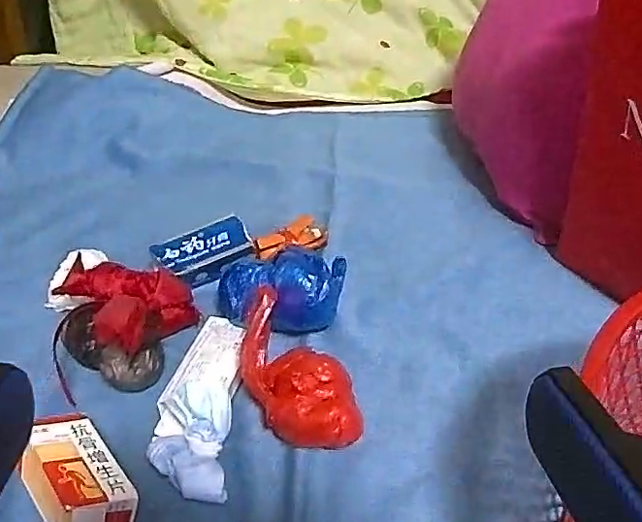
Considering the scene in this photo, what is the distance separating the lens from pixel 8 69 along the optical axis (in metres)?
0.942

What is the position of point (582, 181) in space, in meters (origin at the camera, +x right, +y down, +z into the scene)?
(0.224, -0.062, 0.470)

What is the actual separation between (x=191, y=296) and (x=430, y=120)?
1.633 feet

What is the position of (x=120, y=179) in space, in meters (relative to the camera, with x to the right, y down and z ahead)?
(-0.251, -0.100, 0.714)

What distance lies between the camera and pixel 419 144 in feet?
2.516

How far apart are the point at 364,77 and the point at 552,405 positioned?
90.8 centimetres

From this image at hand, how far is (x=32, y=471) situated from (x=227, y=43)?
0.812m

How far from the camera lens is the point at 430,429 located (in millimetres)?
397

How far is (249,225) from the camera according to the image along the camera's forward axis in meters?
0.610

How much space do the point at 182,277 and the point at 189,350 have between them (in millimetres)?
88

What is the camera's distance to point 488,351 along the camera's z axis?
0.454 meters

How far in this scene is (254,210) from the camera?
633 mm

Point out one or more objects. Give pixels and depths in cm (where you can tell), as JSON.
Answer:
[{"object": "blue bag", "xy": [286, 285], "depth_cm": 44.3}, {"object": "white tube", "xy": [194, 407], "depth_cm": 37.9}, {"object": "blue box", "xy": [204, 248], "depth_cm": 52.1}, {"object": "white wad", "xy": [58, 278], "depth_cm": 49.9}, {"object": "crumpled red bag", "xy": [305, 397], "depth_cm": 37.2}, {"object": "small orange scrap", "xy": [291, 234]}]

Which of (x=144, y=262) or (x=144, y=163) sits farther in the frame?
(x=144, y=163)

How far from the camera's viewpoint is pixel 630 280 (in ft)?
1.487

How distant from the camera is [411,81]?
3.102 ft

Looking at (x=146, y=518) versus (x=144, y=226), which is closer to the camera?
(x=146, y=518)

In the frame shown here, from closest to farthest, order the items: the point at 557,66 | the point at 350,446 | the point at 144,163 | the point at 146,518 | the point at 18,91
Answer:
the point at 146,518, the point at 350,446, the point at 557,66, the point at 144,163, the point at 18,91
